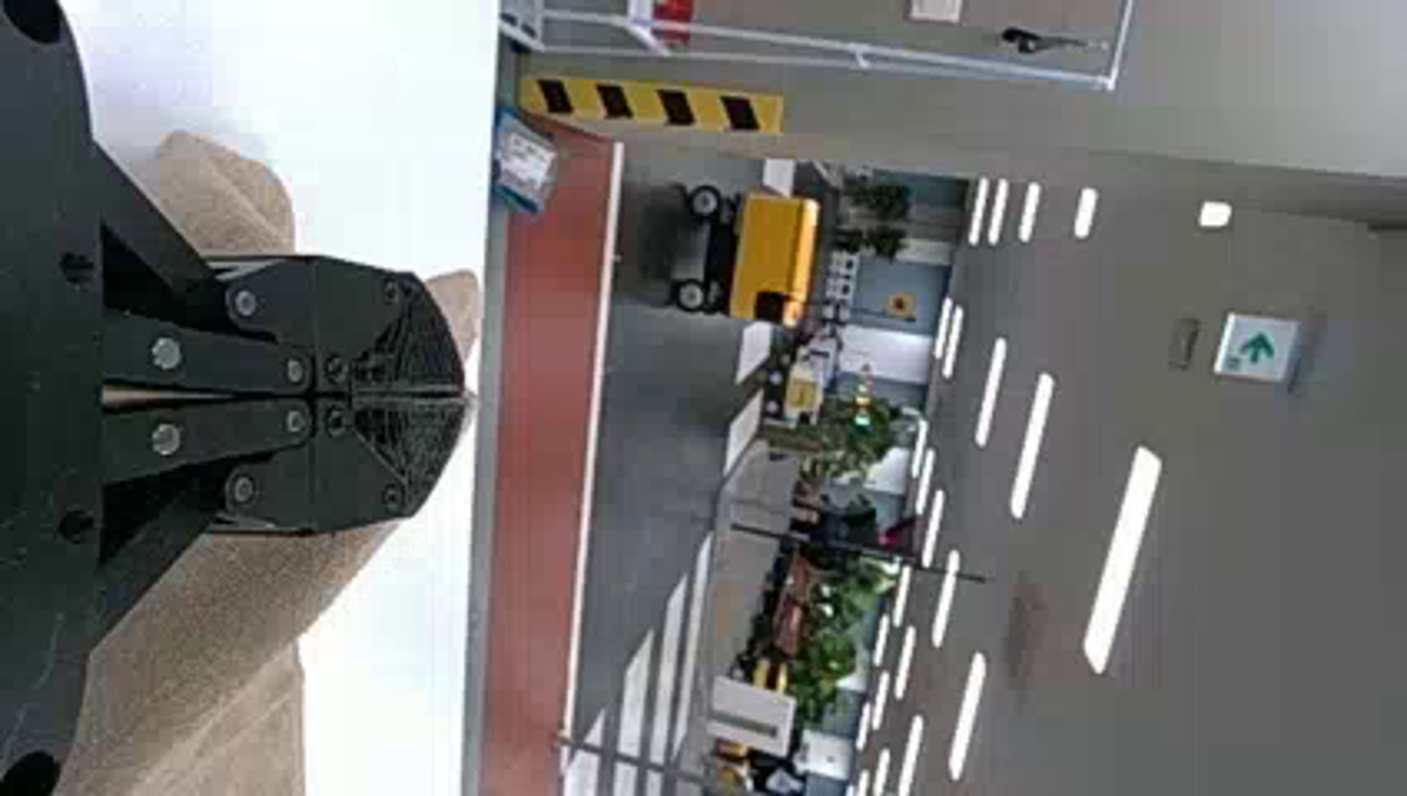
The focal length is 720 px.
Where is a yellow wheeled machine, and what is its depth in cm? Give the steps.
Pixel: (754, 286)
Edge pixels: (737, 315), (756, 194)
Apparent span = √((756 − 737)² + (315 − 194)²) = 122 px
Real span ≈ 69.5 cm
Distance = focal length × real span ÷ apparent span = 720 × 69.5 ÷ 122 = 410.2 cm
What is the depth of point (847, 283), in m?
14.230
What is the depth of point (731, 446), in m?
7.052
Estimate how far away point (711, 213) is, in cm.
414.6
